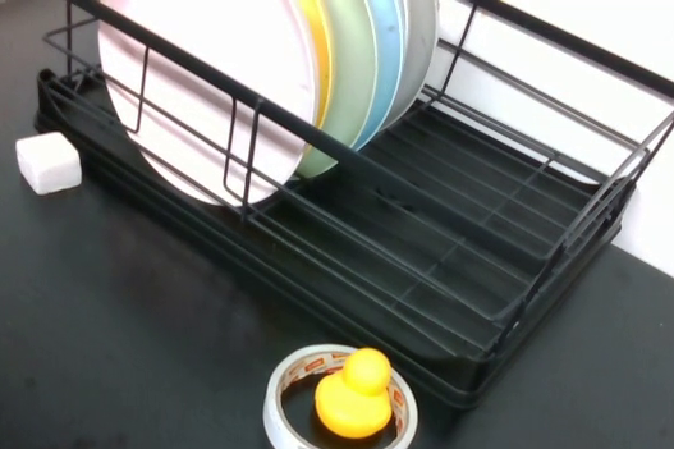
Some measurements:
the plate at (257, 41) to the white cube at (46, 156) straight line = 7 in
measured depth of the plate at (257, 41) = 20 in
